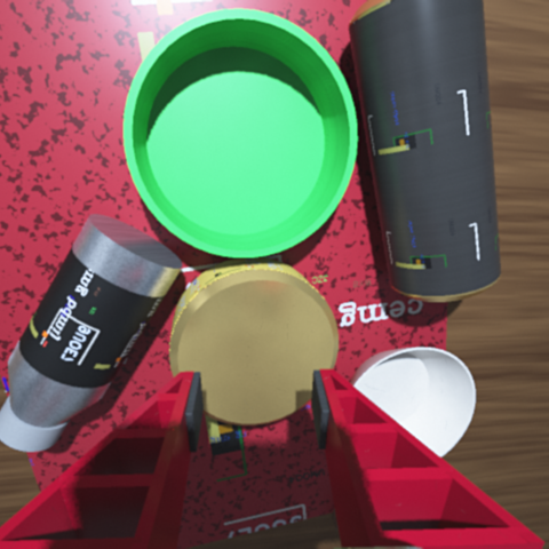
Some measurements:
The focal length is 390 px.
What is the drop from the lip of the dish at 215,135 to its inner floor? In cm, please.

2.8

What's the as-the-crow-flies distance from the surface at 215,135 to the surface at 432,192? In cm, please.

10.4

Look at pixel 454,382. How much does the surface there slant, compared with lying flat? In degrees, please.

61

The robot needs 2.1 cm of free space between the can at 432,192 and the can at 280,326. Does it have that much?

yes

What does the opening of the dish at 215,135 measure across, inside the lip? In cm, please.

9.3

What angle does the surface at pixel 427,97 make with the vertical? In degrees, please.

63

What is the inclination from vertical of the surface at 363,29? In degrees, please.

13

